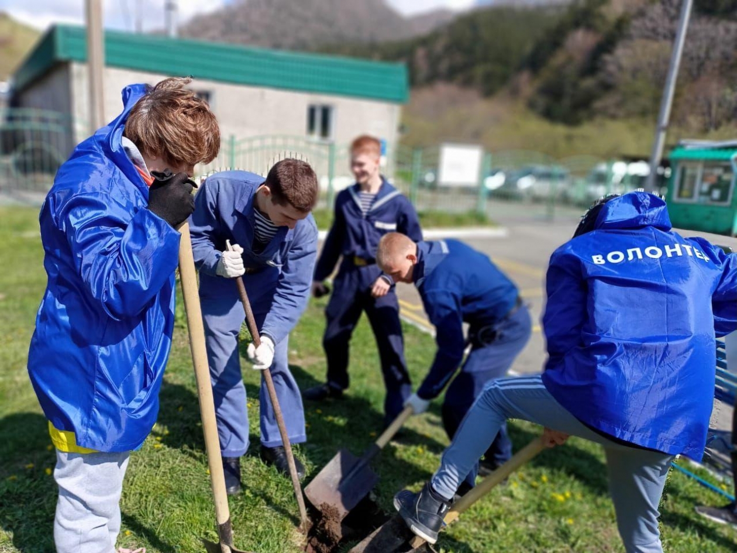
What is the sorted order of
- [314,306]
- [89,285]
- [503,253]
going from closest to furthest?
[89,285]
[314,306]
[503,253]

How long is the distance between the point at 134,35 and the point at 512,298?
1485 cm

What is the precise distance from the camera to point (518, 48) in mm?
53219

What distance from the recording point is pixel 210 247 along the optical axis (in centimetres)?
252

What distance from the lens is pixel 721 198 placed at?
4250mm

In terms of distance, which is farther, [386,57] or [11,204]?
[386,57]

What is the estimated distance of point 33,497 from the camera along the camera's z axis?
107 inches

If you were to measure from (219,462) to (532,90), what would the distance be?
38.7 metres

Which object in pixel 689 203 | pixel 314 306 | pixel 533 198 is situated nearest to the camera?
pixel 689 203

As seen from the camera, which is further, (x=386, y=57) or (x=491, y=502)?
(x=386, y=57)

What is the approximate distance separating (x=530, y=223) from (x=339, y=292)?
13796 millimetres

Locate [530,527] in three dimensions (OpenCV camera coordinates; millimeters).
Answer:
(895, 1384, 3070)

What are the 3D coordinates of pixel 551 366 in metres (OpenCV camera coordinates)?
(0.69, 0.34, 2.08)

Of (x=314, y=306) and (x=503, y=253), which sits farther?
(x=503, y=253)

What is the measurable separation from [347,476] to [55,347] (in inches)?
64.3

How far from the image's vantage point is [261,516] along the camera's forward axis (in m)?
2.71

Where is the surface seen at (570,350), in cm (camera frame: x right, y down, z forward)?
(72, 27, 199)

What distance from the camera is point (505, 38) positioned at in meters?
55.1

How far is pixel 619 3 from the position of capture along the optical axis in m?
5.83

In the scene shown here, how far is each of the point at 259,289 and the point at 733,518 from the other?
3010 millimetres

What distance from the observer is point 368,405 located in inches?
163

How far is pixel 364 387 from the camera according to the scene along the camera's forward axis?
4.42 metres

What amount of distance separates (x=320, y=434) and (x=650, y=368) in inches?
88.2
